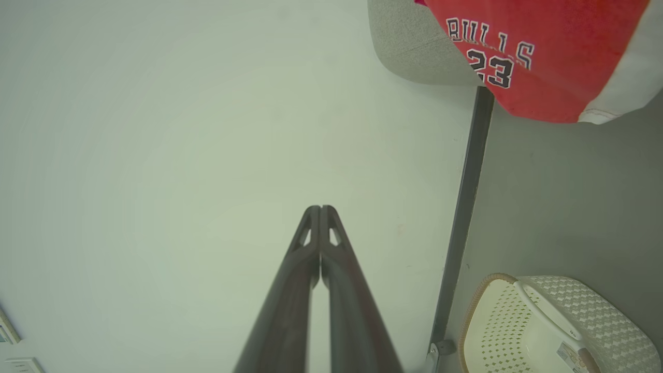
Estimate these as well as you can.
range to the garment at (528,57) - 0.15 m
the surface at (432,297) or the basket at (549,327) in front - the basket at (549,327)
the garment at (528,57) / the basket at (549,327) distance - 0.37 m
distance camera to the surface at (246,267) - 0.70 m
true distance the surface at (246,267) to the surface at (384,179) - 0.44 m
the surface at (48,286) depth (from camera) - 0.61 m
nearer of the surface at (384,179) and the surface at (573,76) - the surface at (573,76)
